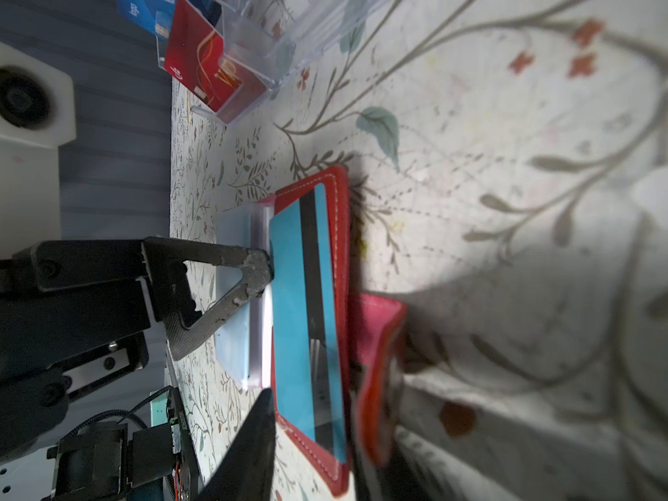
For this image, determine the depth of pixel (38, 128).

approx. 108 mm

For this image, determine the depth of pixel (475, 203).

approx. 67 mm

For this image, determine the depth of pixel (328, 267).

approx. 97 mm

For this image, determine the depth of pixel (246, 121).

approx. 195 mm

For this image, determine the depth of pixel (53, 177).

approx. 122 mm

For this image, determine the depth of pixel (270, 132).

approx. 160 mm

